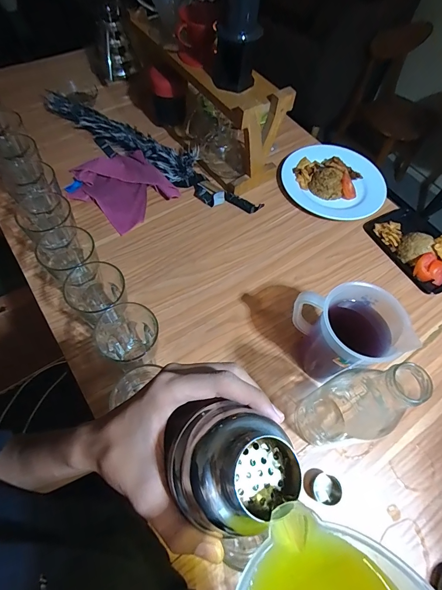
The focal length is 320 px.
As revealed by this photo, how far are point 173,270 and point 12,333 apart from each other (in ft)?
2.703

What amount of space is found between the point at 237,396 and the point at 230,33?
620mm

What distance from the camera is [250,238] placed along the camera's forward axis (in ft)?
2.341

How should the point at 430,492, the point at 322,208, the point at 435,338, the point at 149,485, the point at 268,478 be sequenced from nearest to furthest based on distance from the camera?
the point at 268,478 < the point at 149,485 < the point at 430,492 < the point at 435,338 < the point at 322,208

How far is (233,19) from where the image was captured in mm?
536

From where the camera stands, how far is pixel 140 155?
77.9 cm

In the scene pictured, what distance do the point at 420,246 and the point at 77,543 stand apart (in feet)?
2.453

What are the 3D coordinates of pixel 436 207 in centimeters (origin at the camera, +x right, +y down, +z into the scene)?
(150.7, -60.9, 223.4)

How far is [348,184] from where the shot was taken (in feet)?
2.505

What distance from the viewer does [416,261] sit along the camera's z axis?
67.8cm

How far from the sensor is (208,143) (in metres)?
0.770

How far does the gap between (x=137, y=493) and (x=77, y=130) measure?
2.895 feet

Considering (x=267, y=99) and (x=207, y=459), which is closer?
(x=207, y=459)

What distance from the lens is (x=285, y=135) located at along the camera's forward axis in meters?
0.879

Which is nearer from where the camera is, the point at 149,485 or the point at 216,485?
the point at 216,485

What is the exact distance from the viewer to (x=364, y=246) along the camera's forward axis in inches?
28.49

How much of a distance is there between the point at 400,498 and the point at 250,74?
79.2 cm

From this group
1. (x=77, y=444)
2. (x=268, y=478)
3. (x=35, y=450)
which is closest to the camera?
(x=268, y=478)

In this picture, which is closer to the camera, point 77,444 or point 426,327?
point 77,444

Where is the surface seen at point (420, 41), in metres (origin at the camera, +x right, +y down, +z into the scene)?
(1.218, -1.546, 1.949)

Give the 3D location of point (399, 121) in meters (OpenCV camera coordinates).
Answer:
(1.092, -1.060, 1.952)

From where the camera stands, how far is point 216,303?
623mm

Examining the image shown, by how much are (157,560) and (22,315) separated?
3.227 feet
